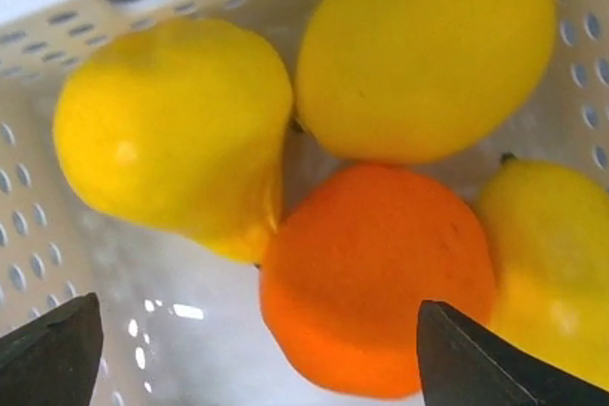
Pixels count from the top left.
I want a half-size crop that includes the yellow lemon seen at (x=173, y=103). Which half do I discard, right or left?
right
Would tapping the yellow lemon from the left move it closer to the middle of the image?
yes
